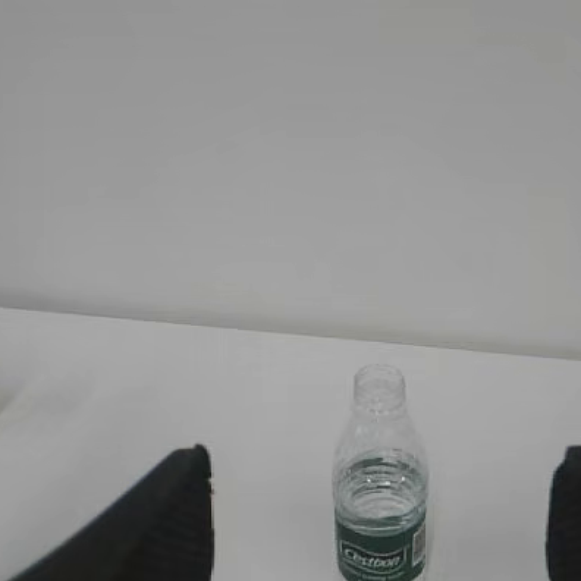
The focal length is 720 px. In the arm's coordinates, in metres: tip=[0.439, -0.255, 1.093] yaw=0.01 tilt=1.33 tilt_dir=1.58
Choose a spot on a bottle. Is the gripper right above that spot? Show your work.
Bottle: pixel (380, 468)
Going straight down, the gripper lands: below the picture
Error right in the picture ≈ 0.006 m
Error up in the picture ≈ 0.204 m
Picture right, in the arm's axes = (cos(yaw), sin(yaw)) = (cos(0.01), sin(0.01)) = (1.000, 0.010)
Picture up, in the arm's axes = (-sin(yaw), cos(yaw)) = (-0.010, 1.000)
Move = error right · picture right + error up · picture up = 0.006 · (1.000, 0.010) + 0.204 · (-0.010, 1.000) = (0.004, 0.204) m
Goal = tip + move = (0.439, -0.255) + (0.004, 0.204) = (0.443, -0.051) m
Distance to move = √(0.004² + 0.204²) = 0.204 m
Lined up (within 0.02 m)? 0.204 ≥ 0.02, so no
